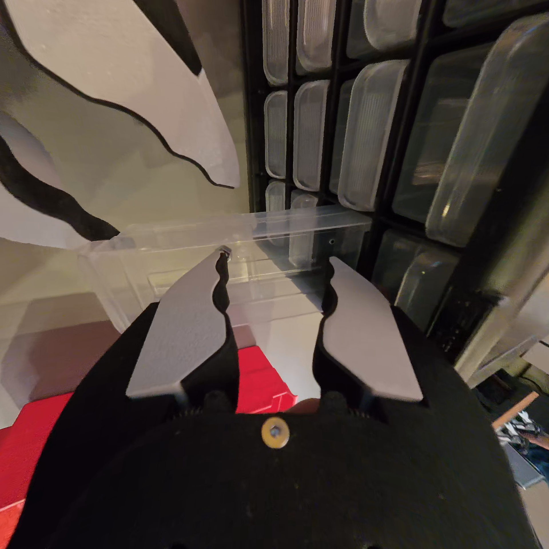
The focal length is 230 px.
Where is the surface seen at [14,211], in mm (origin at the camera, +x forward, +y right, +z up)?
(82, -92, 22)

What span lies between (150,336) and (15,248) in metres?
0.198

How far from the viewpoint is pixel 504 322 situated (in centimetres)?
7.2

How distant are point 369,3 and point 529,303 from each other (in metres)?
0.114

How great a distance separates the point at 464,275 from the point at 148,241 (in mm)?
123

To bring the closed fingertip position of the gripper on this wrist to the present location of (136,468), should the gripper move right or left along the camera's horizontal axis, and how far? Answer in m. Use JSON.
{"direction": "left", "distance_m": 0.027}

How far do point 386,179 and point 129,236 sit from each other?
12.3cm

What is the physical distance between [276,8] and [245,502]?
21.8 centimetres

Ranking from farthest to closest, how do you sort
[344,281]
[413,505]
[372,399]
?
[344,281]
[372,399]
[413,505]

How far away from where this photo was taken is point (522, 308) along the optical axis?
72 mm

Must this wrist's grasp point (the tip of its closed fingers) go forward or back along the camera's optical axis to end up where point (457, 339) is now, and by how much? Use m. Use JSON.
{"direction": "back", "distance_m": 0.067}

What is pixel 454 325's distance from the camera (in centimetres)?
7.6

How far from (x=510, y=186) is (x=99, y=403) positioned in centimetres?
11.5

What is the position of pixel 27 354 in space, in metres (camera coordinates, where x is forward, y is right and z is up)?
(0.222, -0.238, -0.077)

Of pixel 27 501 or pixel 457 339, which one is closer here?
pixel 27 501

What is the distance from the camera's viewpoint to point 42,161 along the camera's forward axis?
0.362ft

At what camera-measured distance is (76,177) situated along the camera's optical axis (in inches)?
6.91

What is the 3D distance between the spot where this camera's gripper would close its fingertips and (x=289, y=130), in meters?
0.095

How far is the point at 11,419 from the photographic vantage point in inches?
9.65

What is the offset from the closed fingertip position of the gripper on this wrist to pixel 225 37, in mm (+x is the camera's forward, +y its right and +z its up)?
(29, -37, 167)

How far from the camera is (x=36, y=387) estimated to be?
0.241m

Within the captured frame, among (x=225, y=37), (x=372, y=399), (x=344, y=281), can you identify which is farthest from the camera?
(x=225, y=37)

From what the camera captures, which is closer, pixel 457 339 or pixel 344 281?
pixel 457 339

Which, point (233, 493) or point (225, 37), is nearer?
point (233, 493)

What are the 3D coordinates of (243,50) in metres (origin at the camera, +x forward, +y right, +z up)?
(0.176, -0.024, 0.171)

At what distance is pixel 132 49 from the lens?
0.197ft

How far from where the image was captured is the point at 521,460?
201.3 centimetres
